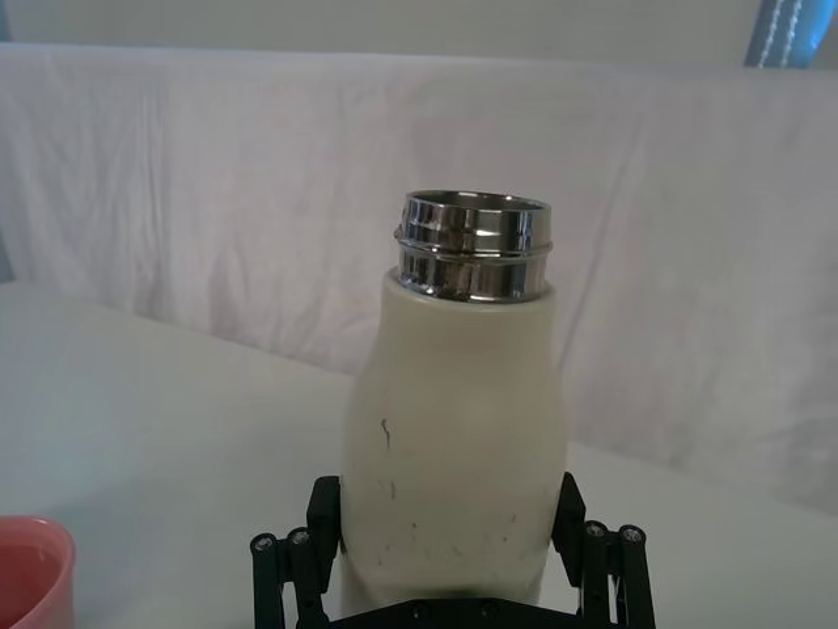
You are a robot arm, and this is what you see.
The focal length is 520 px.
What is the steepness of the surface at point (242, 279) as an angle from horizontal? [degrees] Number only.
88
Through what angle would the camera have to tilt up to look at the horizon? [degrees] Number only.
20
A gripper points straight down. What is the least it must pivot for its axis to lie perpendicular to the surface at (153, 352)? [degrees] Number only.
0
